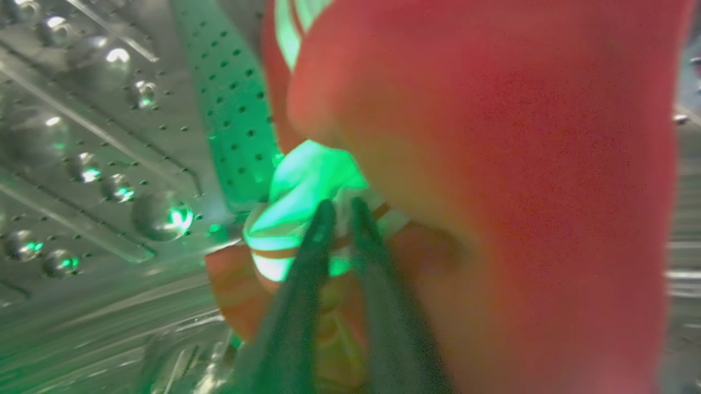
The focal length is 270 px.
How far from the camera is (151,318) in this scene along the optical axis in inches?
12.93

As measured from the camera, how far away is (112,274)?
310 mm

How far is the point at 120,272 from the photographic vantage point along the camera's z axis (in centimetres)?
31.0

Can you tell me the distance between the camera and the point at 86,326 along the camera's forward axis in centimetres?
30.8
